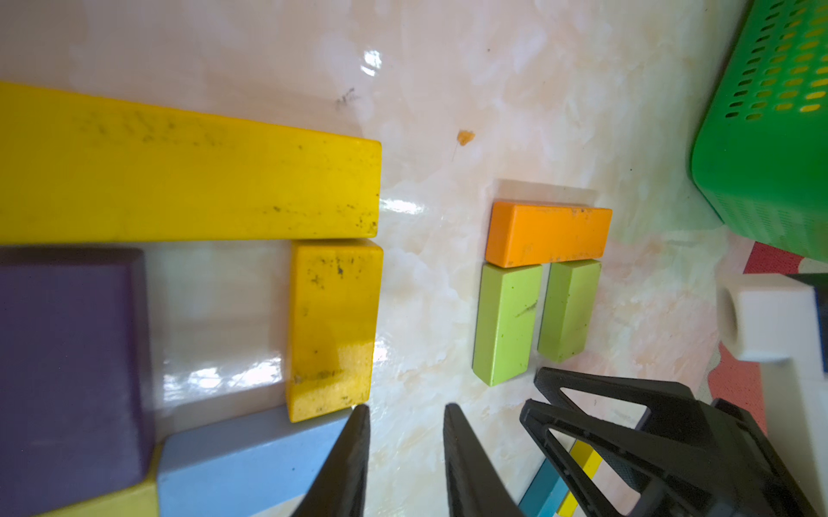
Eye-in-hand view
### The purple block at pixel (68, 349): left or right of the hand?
My answer: left.

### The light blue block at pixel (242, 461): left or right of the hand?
My answer: left.

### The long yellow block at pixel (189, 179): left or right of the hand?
My answer: left.

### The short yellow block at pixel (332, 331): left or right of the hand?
My answer: left.

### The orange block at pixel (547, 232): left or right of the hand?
My answer: right.

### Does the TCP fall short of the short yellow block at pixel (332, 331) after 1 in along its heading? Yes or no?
no

